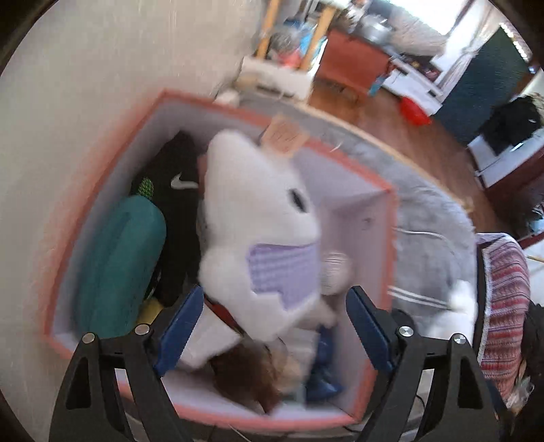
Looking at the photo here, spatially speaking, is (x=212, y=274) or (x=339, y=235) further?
(x=339, y=235)

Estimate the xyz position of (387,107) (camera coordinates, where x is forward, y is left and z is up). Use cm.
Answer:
(136.6, -100.2, 100.3)

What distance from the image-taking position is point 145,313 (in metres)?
0.18

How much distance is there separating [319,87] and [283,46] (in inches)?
34.73

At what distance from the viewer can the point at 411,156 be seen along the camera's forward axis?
119.7 centimetres

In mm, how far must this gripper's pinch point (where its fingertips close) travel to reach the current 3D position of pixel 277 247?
50

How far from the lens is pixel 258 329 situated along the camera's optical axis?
17.4cm

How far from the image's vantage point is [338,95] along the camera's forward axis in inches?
48.15

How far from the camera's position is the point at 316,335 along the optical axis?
0.810ft

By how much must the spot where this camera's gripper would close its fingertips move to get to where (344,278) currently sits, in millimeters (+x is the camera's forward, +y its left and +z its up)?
(142, -104, -41)

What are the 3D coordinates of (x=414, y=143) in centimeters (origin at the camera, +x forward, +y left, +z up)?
(127.8, -115.5, 65.0)

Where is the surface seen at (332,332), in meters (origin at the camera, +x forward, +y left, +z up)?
(0.256, -0.088, -0.150)

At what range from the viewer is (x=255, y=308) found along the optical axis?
16.7cm

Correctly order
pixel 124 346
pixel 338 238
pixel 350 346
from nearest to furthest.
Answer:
1. pixel 124 346
2. pixel 350 346
3. pixel 338 238

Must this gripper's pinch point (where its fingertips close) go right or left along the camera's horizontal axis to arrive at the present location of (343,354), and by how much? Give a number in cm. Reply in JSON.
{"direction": "right", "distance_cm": 9.9}

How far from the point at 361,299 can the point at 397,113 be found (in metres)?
1.98

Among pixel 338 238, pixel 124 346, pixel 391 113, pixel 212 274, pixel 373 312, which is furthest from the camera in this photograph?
pixel 391 113

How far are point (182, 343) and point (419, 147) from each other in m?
1.88

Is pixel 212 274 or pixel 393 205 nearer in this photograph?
pixel 212 274

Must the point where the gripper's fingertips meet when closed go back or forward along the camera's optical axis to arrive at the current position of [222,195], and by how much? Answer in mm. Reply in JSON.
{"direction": "forward", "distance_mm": 47}

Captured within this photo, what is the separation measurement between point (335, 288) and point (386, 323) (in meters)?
0.21

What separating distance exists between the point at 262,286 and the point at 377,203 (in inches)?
8.39

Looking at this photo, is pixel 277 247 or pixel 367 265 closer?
pixel 277 247

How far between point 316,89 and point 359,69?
1.175 ft

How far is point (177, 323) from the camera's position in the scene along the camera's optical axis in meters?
0.08

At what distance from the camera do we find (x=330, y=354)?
0.785ft

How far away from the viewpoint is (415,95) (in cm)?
135.4
